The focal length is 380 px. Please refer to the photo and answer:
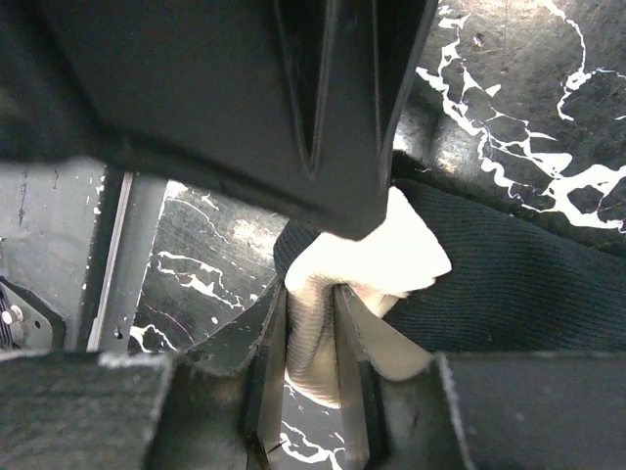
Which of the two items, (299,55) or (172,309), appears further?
(172,309)

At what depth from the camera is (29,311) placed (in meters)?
0.27

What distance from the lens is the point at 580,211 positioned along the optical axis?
0.442ft

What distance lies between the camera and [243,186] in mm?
65

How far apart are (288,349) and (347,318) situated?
0.04 meters

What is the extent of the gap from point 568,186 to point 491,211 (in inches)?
1.07

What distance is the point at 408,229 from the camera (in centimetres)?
12.7

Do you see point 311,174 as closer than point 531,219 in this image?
Yes

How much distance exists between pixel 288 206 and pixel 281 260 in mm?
64

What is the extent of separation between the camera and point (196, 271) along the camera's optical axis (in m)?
0.21

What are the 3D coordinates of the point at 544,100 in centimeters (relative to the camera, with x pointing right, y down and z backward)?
(7.9, -4.8, -13.1)

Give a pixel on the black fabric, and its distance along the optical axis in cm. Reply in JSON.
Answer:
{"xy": [509, 284], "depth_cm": 13.1}

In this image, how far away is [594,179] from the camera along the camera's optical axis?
13.1 centimetres

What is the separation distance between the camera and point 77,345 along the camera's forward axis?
0.27 m

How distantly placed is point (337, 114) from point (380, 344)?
1.96 inches

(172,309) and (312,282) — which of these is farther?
(172,309)

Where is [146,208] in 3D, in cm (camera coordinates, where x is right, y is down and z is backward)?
(-9.9, -1.8, -22.2)

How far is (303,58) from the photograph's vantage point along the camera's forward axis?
0.06 metres
